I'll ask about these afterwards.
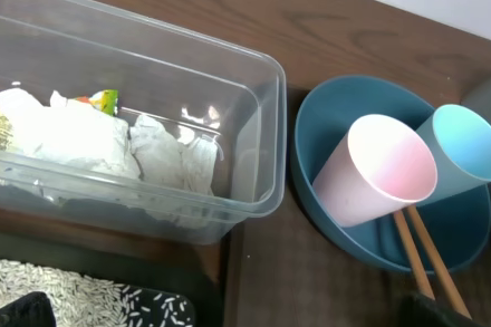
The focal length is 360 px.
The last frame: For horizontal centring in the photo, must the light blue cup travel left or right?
left

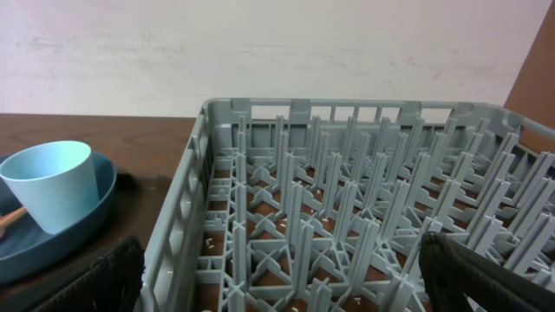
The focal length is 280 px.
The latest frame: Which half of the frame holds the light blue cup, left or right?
left

